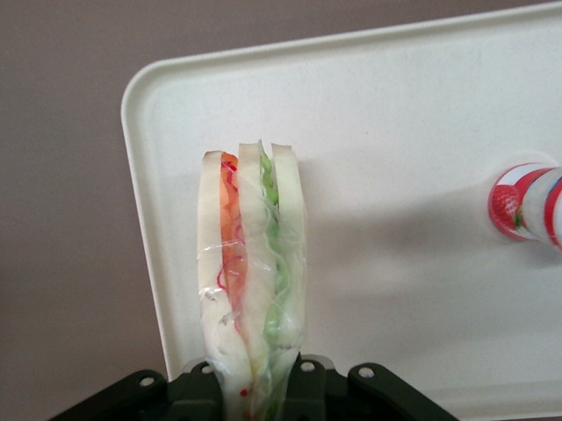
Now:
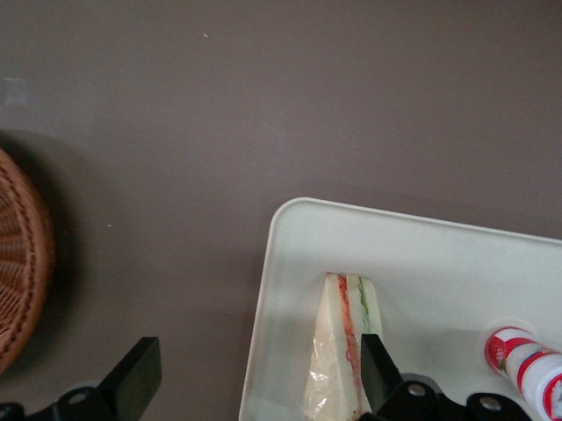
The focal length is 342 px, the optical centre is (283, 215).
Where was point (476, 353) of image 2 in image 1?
[477, 218]
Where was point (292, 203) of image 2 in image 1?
[144, 79]
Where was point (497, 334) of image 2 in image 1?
[500, 181]
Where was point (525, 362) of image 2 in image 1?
[551, 195]
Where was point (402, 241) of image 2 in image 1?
[324, 87]
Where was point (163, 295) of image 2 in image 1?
[20, 272]
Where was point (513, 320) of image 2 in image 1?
[519, 155]
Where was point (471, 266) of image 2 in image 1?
[436, 92]
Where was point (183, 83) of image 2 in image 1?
out of view
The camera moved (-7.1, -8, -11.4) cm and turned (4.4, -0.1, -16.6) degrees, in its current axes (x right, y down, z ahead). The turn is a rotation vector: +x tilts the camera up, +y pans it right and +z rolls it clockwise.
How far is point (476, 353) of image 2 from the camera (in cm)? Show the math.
Match in image 1: (477, 218)
Lens distortion: small
Corrected for the turn = (477, 218) rotated by (-4.4, 0.1, 16.6) degrees = (467, 300)
Parallax in y = 300 − 353 = -53 px
Pixels from centre = 300 − 215 = 85 px
Depth = (focal length × move down − pixels from centre × move ahead) / parallax = (342 × (-8) − 85 × (-11.4)) / (-53) = (-2736 − (-969)) / (-53) = -1767 / (-53) = 33.3 cm
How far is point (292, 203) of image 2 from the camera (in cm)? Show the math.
Match in image 1: (144, 79)
Lens distortion: small
Corrected for the turn = (144, 79) rotated by (-4.4, 0.1, 16.6) degrees = (188, 76)
Parallax in y = 76 − 203 = -127 px
Pixels from centre = 76 − 215 = -139 px
Depth = (focal length × move down − pixels from centre × move ahead) / parallax = (342 × (-8) − (-139) × (-11.4)) / (-127) = (-2736 − 1584.6) / (-127) = -4320.6 / (-127) = 34.0 cm
